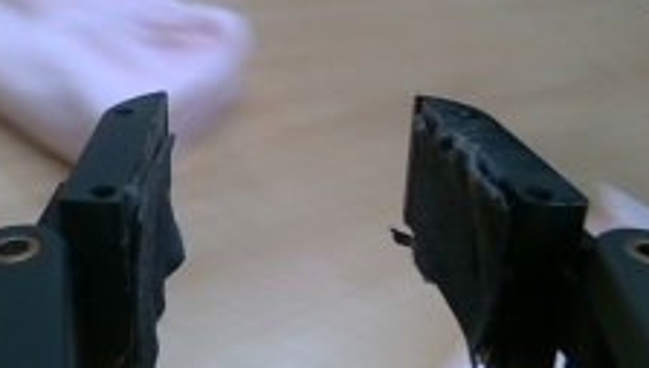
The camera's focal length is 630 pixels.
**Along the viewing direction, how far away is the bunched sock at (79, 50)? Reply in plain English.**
In camera coordinates, the bunched sock at (79, 50) has a depth of 18 cm.

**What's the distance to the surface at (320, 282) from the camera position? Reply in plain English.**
Measured from the camera, the surface at (320, 282) is 18 cm away.

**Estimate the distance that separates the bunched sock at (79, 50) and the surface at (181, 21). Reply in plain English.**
A string stretched from the bunched sock at (79, 50) to the surface at (181, 21) would measure 4 cm.

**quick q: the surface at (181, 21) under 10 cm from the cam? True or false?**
false

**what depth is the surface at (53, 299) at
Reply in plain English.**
From the lens, the surface at (53, 299) is about 6 cm away.

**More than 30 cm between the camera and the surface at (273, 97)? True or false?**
false

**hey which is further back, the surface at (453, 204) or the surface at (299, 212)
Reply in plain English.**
Between the surface at (453, 204) and the surface at (299, 212), the object deeper in the scene is the surface at (299, 212).

